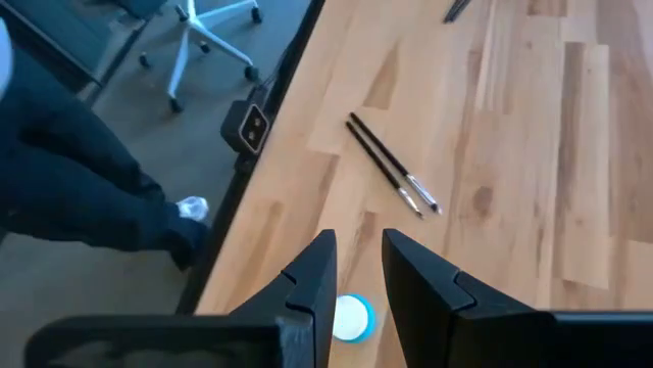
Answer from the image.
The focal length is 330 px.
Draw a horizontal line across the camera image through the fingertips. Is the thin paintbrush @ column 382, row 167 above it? Yes.
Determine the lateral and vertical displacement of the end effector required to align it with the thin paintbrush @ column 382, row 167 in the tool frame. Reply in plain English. Go 1.6 inches right and 2.1 inches down.
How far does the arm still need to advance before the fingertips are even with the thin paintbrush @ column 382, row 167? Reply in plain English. About 9.6 inches along the axis.
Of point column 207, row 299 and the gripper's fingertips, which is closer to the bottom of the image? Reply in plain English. Point column 207, row 299 is nearer the bottom of the image than the gripper's fingertips.
